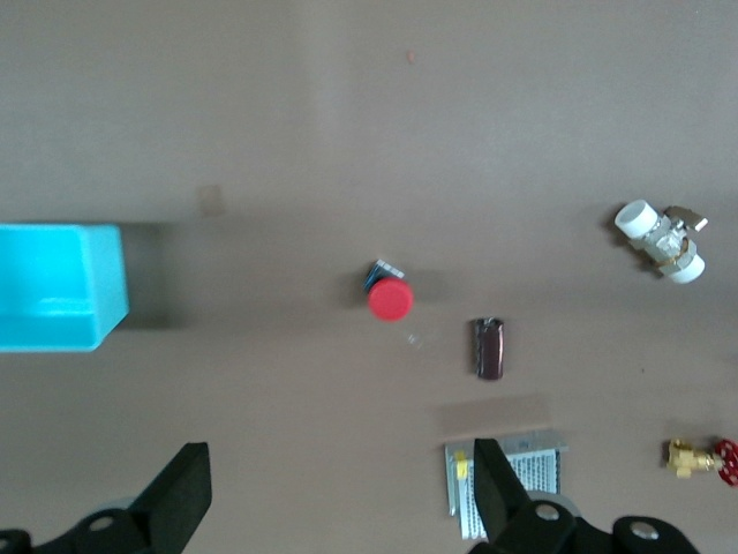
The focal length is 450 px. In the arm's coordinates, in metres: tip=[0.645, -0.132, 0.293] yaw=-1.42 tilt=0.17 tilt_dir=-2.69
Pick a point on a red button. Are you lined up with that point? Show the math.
Red button: at (390, 297)
Where the gripper would land: (346, 269)
Gap right in the picture ≈ 0.037 m
Gap up in the picture ≈ -0.009 m
Picture right, in the arm's axes = (cos(yaw), sin(yaw)) = (cos(-1.42), sin(-1.42)) = (0.150, -0.989)
Picture up, in the arm's axes = (-sin(yaw), cos(yaw)) = (0.989, 0.150)
Move = gap right × picture right + gap up × picture up = 0.037 × (0.150, -0.989) + (-0.009) × (0.989, 0.150) = (-0.003, -0.038) m
Target = tip + move = (0.645, -0.132) + (-0.003, -0.038) = (0.642, -0.170) m
Length of the move = √((-0.003)² + (-0.038)²) = 0.038 m
Lined up (within 0.02 m)? 0.038 ≥ 0.02, so no
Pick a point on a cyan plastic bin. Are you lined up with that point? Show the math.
Cyan plastic bin: at (62, 271)
Where the gripper would land: (346, 269)
Gap right in the picture ≈ -0.280 m
Gap up in the picture ≈ 0.006 m
Picture right, in the arm's axes = (cos(yaw), sin(yaw)) = (cos(-1.42), sin(-1.42)) = (0.150, -0.989)
Picture up, in the arm's axes = (-sin(yaw), cos(yaw)) = (0.989, 0.150)
Move = gap right × picture right + gap up × picture up = -0.280 × (0.150, -0.989) + 0.006 × (0.989, 0.150) = (-0.036, 0.278) m
Target = tip + move = (0.645, -0.132) + (-0.036, 0.278) = (0.609, 0.146) m
Length of the move = √((-0.036)² + 0.278²) = 0.280 m
Lined up (within 0.02 m)? 0.280 ≥ 0.02, so no
